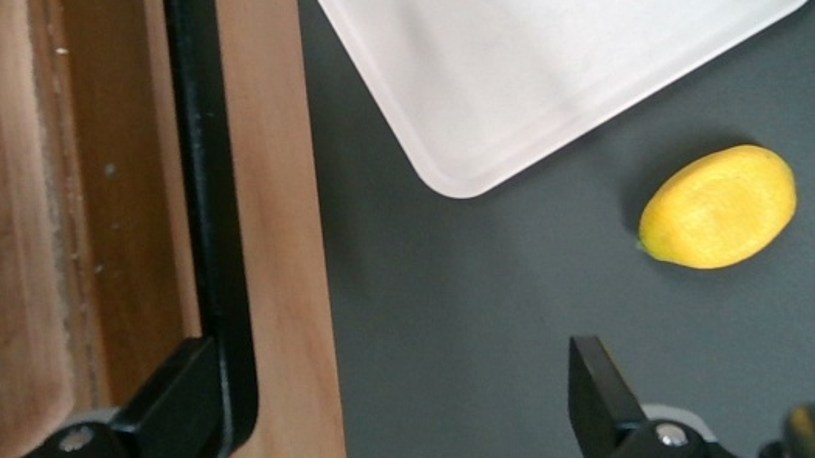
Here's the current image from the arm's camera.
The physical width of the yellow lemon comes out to 5.7 cm.
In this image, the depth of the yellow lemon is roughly 30.5 cm.
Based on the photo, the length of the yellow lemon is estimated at 8.4 cm.
